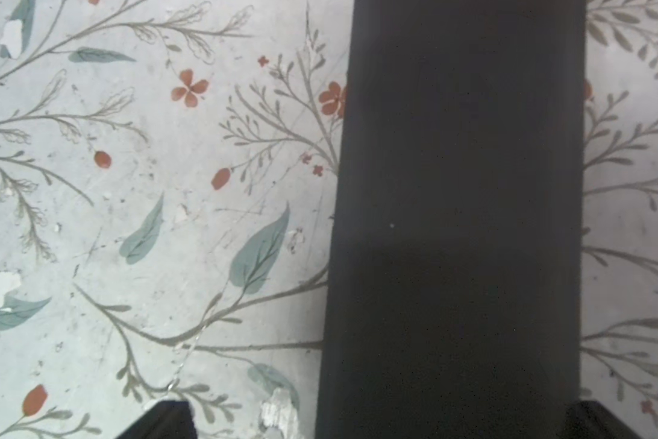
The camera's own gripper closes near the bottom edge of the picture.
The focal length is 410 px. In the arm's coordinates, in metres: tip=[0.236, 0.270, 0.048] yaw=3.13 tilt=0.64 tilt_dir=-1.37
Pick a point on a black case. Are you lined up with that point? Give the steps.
Black case: pixel (448, 390)
Spot straight below the gripper: (392, 398)
Gap right in the image ~ 0.016 m
Gap up in the image ~ 0.002 m
Image right, in the arm's axes = (cos(yaw), sin(yaw)) = (cos(3.13), sin(3.13)) = (-1.000, 0.012)
Image up, in the arm's axes = (-sin(yaw), cos(yaw)) = (-0.012, -1.000)
Move = gap right * image right + gap up * image up = 0.016 * (-1.000, 0.012) + 0.002 * (-0.012, -1.000) = (-0.016, -0.002) m
Goal = tip + move = (0.236, 0.270) + (-0.016, -0.002) = (0.220, 0.268) m
Length of the move = sqrt((-0.016)**2 + (-0.002)**2) = 0.016 m
Lined up (within 0.02 m)? 0.016 < 0.02, so yes
